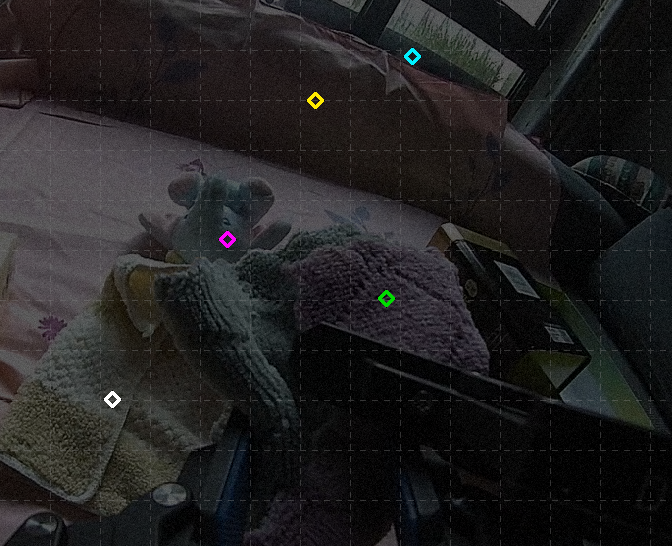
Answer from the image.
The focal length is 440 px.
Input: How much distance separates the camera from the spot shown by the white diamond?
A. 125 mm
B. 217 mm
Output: B.
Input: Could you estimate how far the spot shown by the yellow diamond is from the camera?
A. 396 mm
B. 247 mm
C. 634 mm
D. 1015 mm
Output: C.
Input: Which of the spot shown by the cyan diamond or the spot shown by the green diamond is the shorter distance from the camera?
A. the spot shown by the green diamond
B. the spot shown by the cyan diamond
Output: A.
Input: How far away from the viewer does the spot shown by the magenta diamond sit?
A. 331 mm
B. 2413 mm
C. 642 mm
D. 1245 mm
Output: A.
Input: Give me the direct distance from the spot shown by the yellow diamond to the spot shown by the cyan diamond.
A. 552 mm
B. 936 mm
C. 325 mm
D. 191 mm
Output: B.
